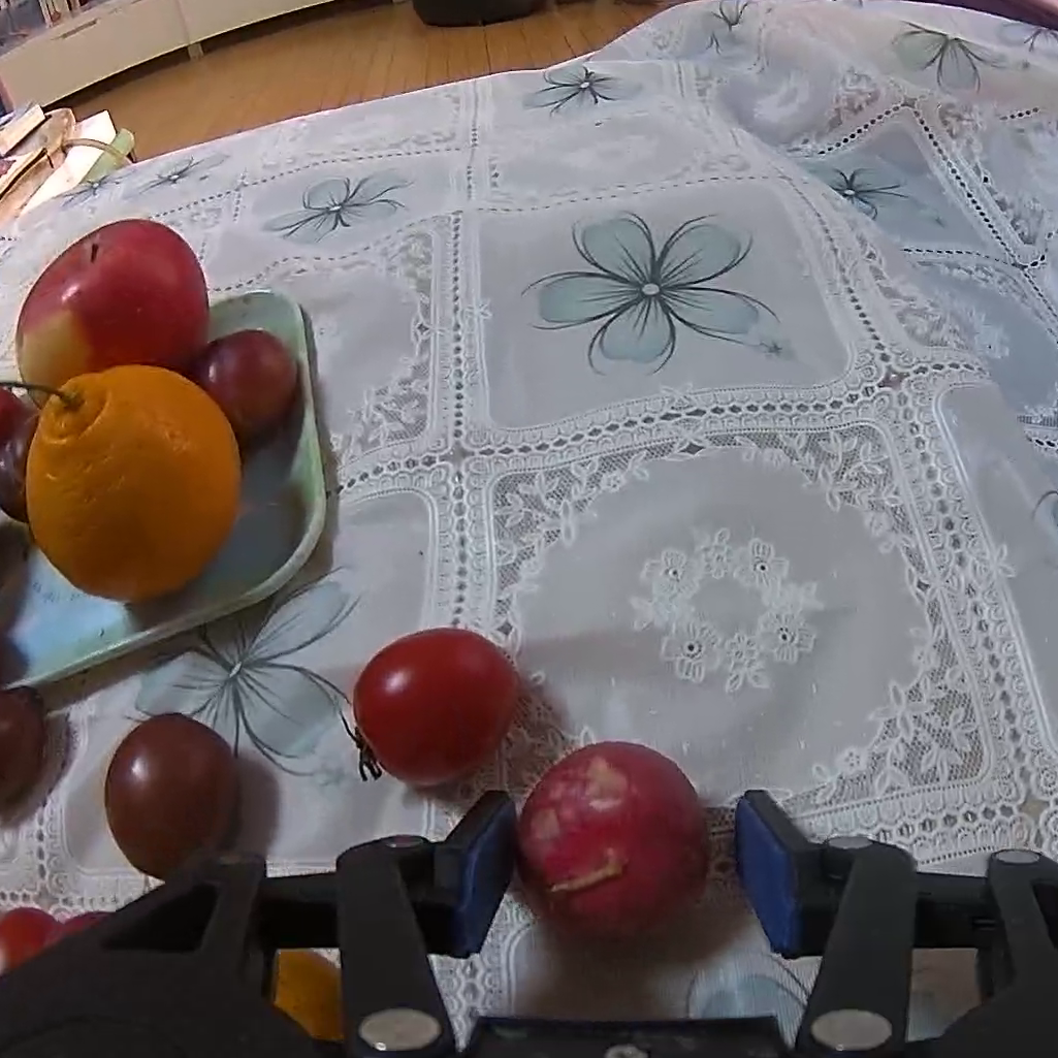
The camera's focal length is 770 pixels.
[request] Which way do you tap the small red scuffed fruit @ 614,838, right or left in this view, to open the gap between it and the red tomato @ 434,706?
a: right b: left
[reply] a
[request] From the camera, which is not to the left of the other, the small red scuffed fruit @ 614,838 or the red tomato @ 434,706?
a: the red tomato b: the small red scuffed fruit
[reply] b
